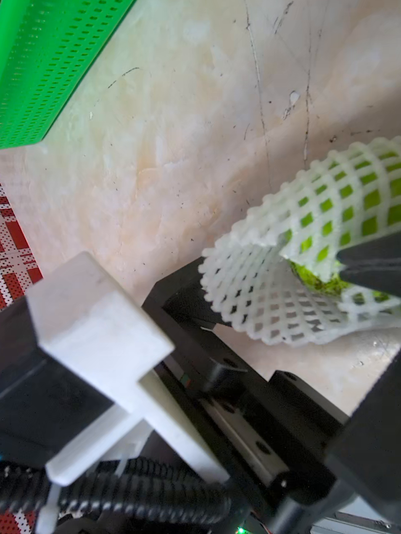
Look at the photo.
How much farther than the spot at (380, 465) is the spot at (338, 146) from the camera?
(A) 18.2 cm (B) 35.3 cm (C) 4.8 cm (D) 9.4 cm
(D) 9.4 cm
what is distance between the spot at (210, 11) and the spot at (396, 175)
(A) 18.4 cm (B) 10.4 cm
(A) 18.4 cm
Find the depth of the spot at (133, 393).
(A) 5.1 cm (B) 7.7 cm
(B) 7.7 cm
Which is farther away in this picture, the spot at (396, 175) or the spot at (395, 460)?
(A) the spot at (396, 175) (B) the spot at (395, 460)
(A) the spot at (396, 175)
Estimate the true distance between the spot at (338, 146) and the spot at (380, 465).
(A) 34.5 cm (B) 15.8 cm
(B) 15.8 cm
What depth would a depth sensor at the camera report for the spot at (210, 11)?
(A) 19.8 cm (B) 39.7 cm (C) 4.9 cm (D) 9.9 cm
(A) 19.8 cm
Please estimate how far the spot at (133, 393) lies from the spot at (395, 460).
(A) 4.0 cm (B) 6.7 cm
(B) 6.7 cm
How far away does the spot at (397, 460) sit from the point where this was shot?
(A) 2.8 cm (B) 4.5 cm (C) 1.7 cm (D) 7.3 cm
(D) 7.3 cm
